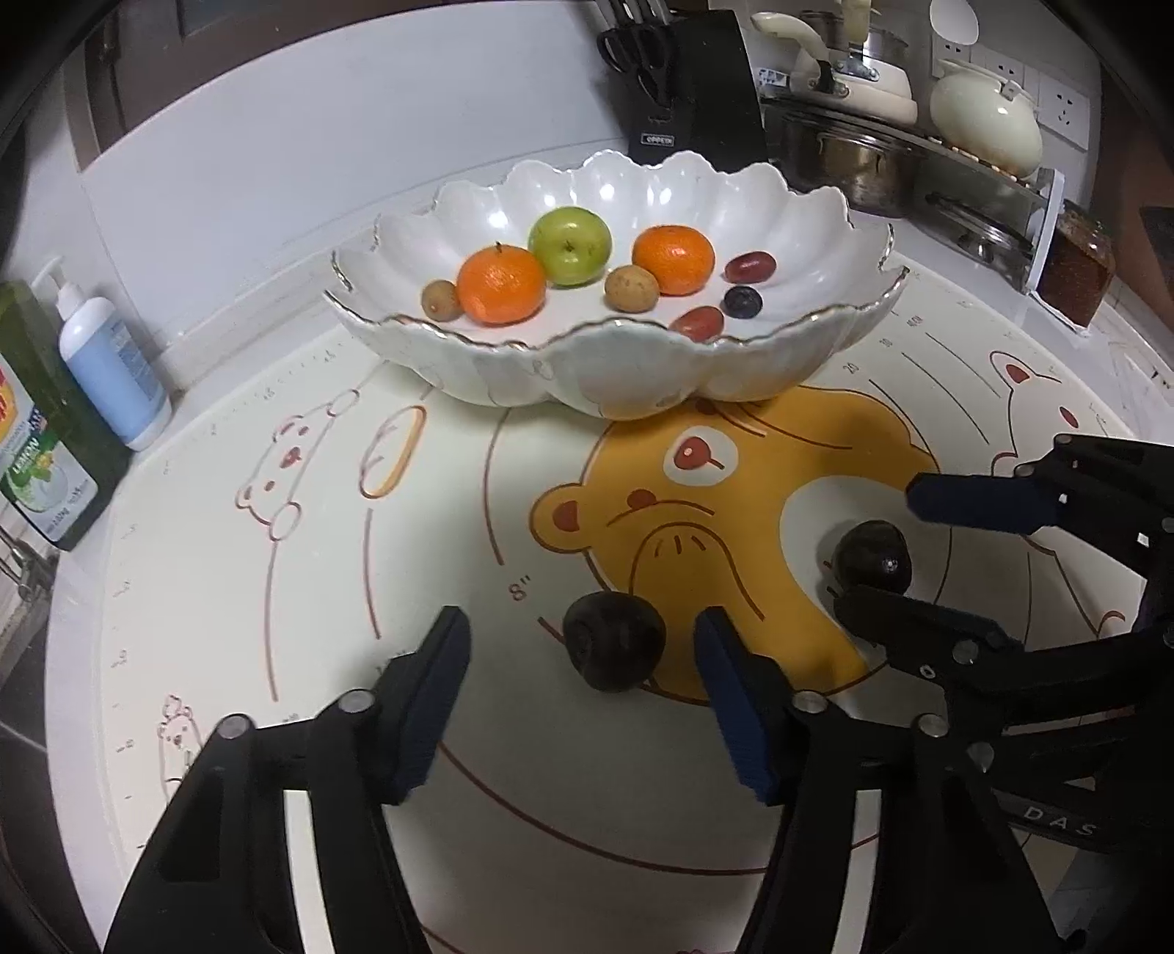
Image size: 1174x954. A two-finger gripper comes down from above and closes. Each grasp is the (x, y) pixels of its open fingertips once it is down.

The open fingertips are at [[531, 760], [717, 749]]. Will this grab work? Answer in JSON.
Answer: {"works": false, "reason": "misses"}

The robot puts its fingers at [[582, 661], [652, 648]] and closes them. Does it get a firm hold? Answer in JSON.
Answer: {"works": false, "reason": "too_narrow"}

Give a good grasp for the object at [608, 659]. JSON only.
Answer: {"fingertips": [[533, 655], [701, 641]]}

